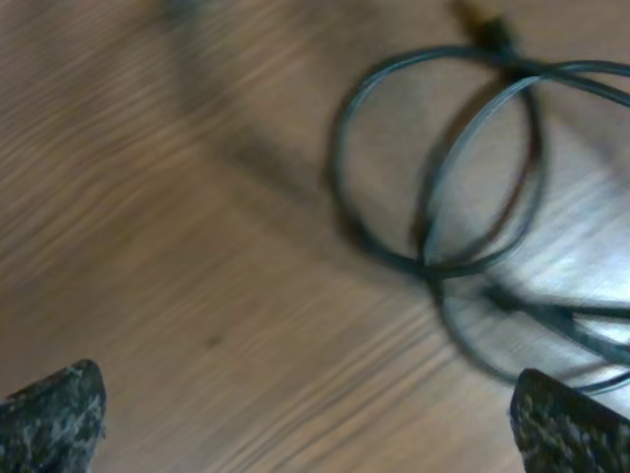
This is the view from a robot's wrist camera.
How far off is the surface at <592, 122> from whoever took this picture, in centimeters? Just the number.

23.5

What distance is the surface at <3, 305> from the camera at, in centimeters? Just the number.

20.1

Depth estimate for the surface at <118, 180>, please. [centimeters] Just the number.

20.7

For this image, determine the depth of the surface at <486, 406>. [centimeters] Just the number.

22.9

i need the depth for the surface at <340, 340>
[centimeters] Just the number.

22.0

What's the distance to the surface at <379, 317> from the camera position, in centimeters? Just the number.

22.2

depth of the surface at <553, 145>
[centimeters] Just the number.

23.2

